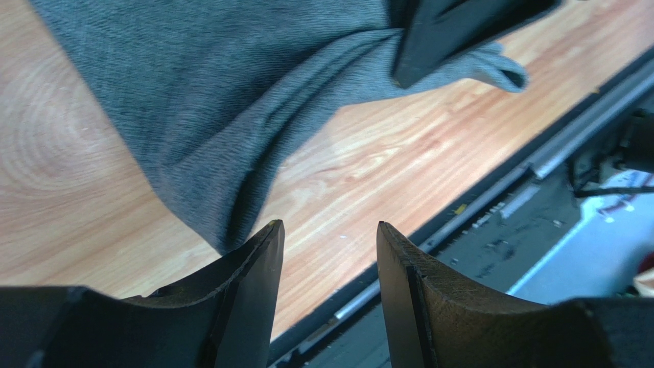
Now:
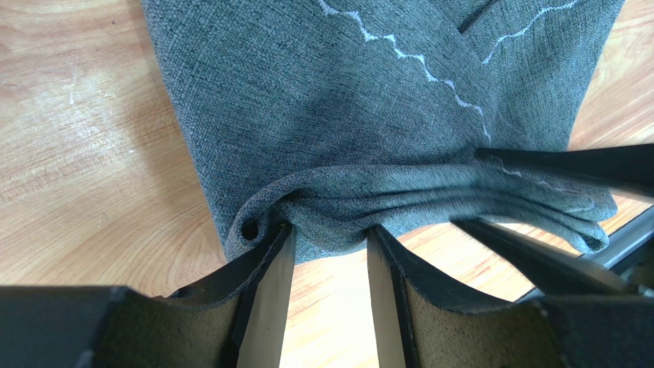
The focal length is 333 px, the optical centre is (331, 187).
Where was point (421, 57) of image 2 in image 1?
out of view
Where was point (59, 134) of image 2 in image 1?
out of view
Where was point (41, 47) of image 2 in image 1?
out of view
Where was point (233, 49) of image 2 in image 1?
out of view
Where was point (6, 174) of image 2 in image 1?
out of view
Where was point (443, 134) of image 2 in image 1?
out of view
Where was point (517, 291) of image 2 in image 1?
[474, 172]
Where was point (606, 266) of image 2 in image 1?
[567, 149]
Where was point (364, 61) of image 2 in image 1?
out of view
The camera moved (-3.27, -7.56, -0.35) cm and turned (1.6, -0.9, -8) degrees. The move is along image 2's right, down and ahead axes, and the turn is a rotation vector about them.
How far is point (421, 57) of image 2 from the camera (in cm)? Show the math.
Match in image 1: out of view, so can't triangulate
Depth by eye ≈ 14.6 cm
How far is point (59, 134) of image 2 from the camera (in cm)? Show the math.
Match in image 1: out of view, so can't triangulate
Depth by eye ≈ 10.8 cm
